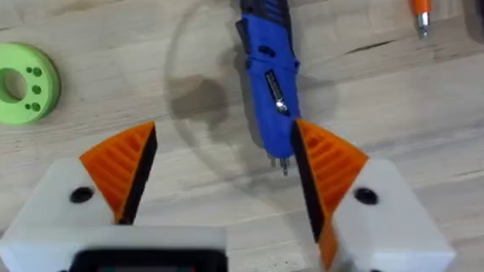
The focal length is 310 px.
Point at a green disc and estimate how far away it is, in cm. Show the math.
Position in the image: (2, 60)
Edges: (14, 43), (14, 124)
Span in the image = 124 − 43 = 81 px
Physical span ≈ 8.7 cm
Distance from the camera = focal length × physical span / span in the image = 310 × 8.7 / 81 = 33.3 cm
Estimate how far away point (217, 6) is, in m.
0.337
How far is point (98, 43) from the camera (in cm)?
34.6
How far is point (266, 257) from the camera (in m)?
0.399
